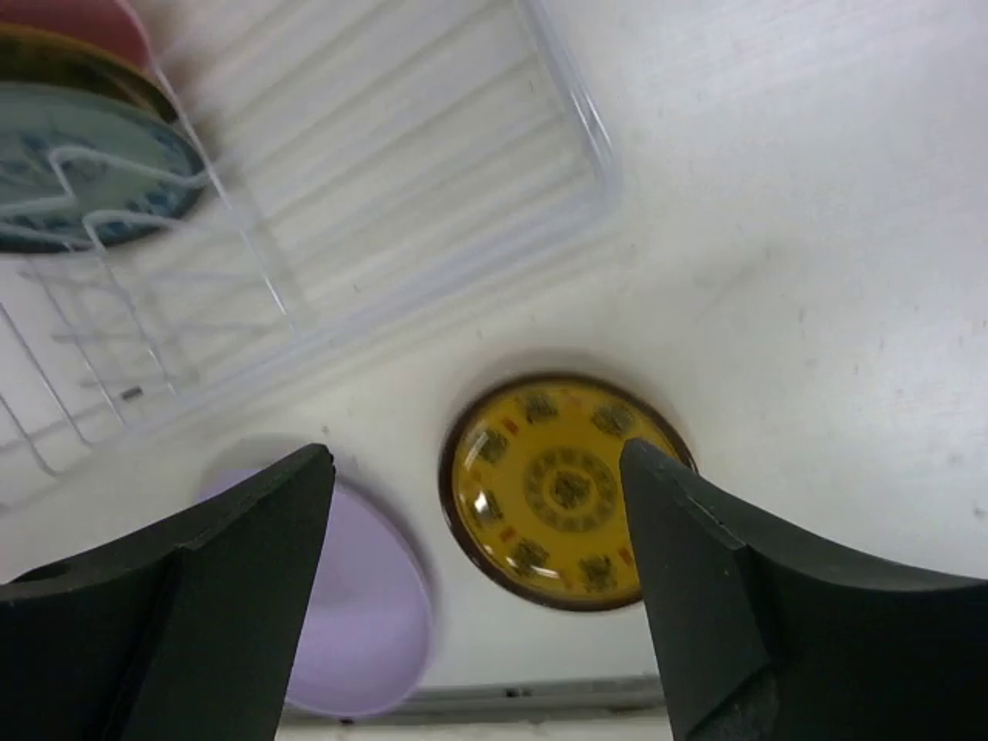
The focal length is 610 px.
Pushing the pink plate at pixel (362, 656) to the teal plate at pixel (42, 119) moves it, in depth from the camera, closer
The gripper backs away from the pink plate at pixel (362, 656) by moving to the right.
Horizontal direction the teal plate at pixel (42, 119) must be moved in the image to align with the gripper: right.
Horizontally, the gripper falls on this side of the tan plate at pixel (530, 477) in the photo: left
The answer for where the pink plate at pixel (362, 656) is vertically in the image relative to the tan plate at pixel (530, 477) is down.
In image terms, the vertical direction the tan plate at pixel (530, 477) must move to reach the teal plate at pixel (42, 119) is up.
